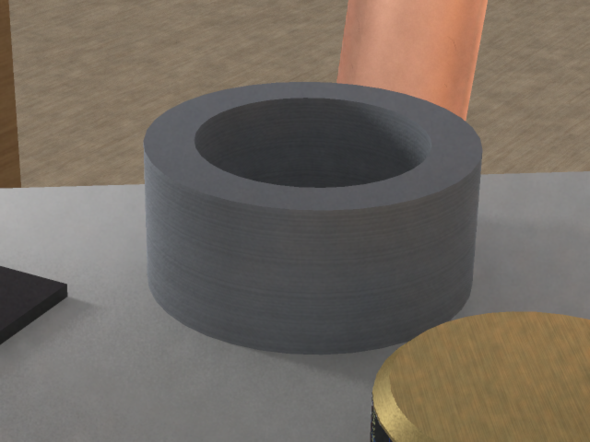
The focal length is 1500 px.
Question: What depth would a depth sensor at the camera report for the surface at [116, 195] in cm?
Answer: 55.3 cm or so.

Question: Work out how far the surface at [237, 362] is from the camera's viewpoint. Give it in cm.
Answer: Maybe 44.6 cm.

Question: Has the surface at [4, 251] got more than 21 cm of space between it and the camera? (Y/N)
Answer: Y

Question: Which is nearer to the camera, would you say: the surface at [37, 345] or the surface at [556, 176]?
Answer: Pretty sure it's the surface at [37, 345].

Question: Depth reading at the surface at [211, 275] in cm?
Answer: Depth: 45.0 cm.

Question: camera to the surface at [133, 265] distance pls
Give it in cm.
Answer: 50.2 cm, roughly.

